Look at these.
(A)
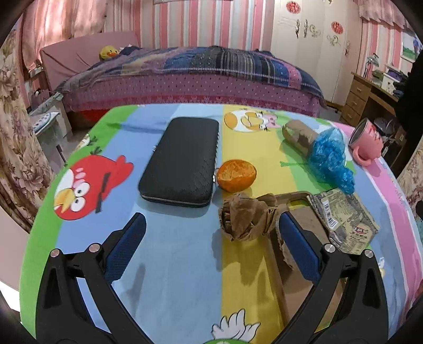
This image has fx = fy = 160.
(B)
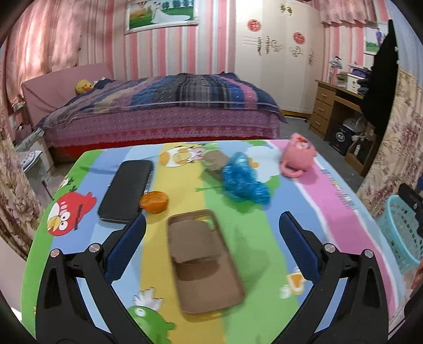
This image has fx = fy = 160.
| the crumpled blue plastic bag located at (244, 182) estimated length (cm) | 8.5 |
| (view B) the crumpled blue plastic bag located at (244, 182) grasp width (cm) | 6.1 |
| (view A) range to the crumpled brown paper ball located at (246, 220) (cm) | 11.6 |
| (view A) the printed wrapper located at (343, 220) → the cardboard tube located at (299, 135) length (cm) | 13.6 |
